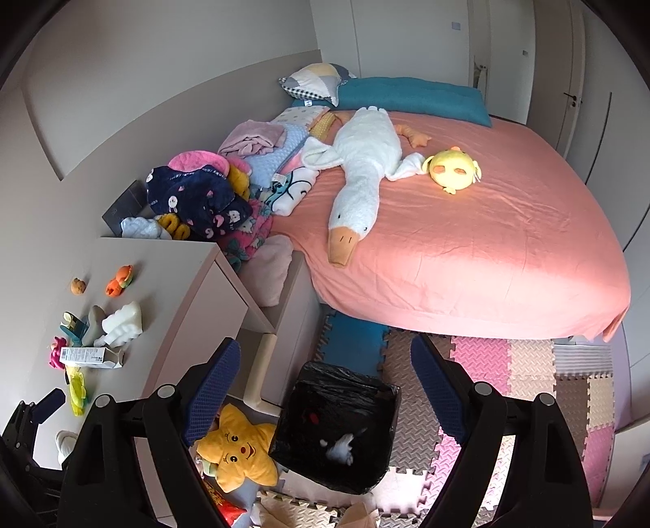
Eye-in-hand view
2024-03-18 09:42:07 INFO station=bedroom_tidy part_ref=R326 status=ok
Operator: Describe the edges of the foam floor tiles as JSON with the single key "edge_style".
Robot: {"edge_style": "interlocking jigsaw teeth"}
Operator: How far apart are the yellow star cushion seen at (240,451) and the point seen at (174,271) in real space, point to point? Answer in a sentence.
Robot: Taking depth into account, the yellow star cushion seen at (240,451) and the point seen at (174,271) are 72.6 centimeters apart.
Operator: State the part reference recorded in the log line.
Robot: The part reference recorded is R326.
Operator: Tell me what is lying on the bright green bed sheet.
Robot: The sheet is salmon pink; plush toys and pillows.
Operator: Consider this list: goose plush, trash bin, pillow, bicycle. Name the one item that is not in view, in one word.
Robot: Bicycle
